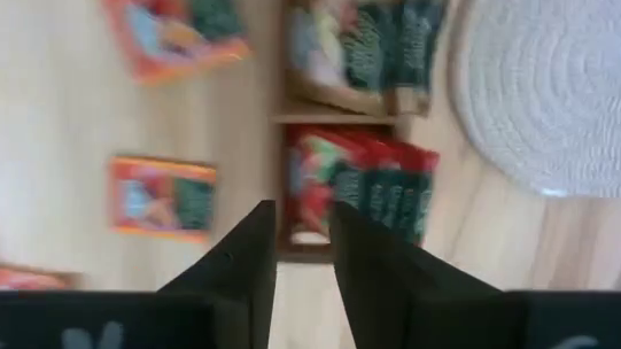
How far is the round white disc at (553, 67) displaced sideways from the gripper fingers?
Looks like 159 millimeters to the right.
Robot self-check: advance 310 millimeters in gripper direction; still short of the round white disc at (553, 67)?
No
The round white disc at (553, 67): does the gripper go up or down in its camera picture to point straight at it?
Looks like up.
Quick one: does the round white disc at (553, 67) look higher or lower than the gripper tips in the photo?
In the photo, the round white disc at (553, 67) appears higher than the gripper tips.
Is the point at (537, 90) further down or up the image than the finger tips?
In the image, the point at (537, 90) appears further up.
